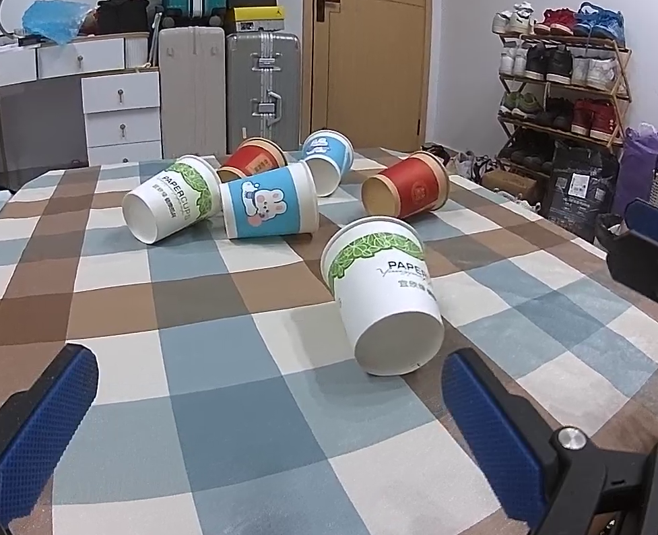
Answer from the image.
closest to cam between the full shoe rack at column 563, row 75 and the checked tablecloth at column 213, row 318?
the checked tablecloth
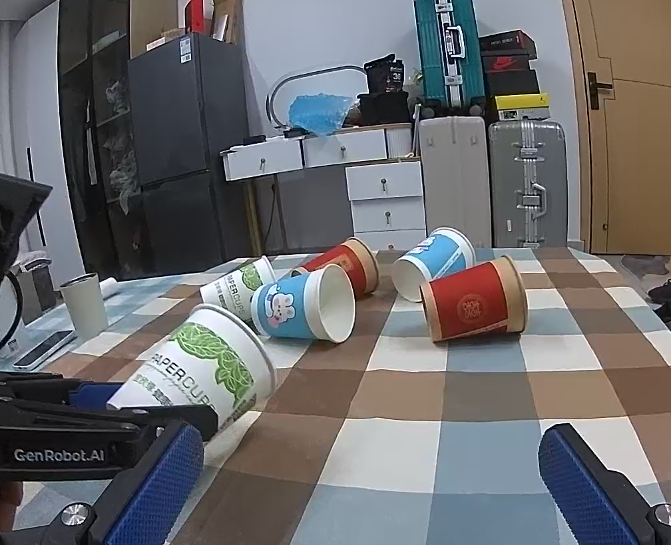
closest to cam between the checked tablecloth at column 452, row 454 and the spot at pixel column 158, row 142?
the checked tablecloth at column 452, row 454
